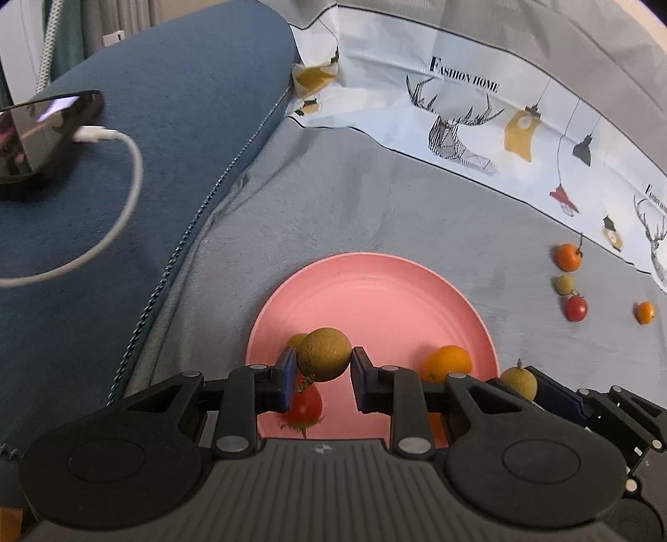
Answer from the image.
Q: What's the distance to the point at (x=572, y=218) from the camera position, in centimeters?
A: 39.6 cm
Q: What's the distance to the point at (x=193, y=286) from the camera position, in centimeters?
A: 22.5 cm
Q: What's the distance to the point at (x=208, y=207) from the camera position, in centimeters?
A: 26.2 cm
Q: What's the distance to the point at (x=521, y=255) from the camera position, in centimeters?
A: 33.1 cm
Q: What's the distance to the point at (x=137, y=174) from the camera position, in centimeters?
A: 11.2 cm
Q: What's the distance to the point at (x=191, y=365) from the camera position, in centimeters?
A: 19.3 cm
